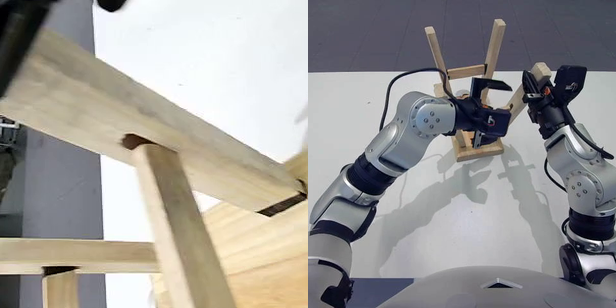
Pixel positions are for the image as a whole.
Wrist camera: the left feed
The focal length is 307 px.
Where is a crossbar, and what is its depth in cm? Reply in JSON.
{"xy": [179, 269], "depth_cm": 10.8}
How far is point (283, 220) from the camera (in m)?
0.21
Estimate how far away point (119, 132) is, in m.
0.13
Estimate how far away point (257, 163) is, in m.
0.18
